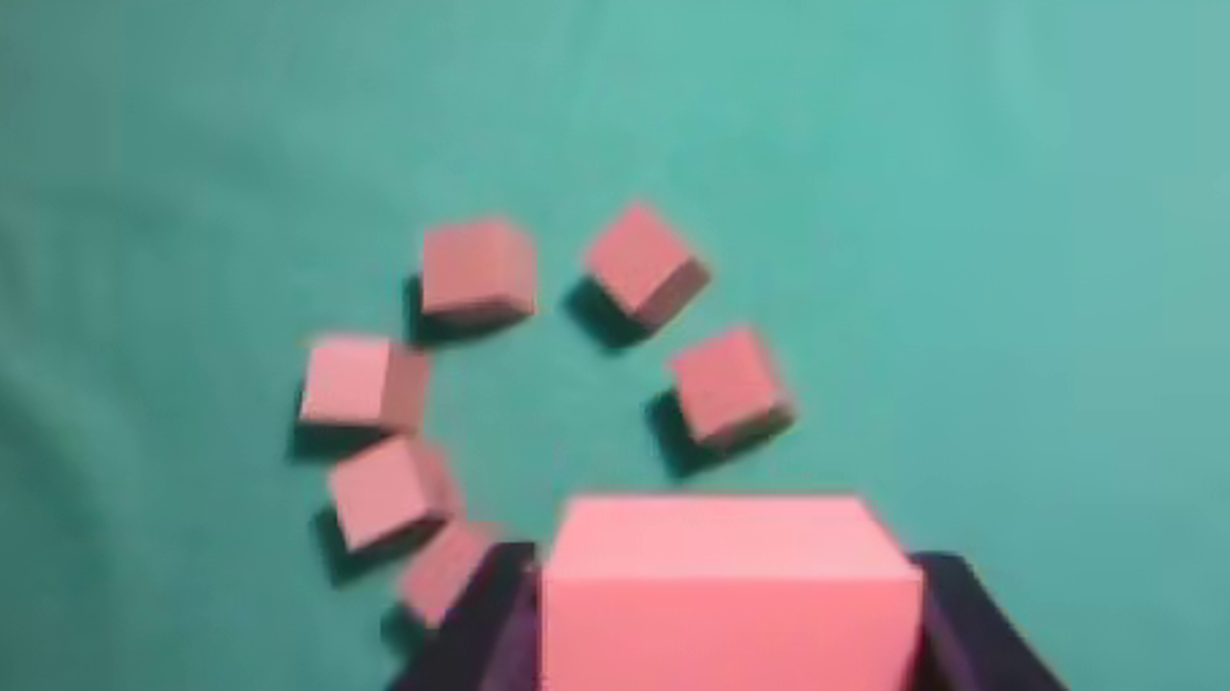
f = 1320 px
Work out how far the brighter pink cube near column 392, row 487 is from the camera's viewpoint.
44.7 cm
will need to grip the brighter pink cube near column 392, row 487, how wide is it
3.8 cm
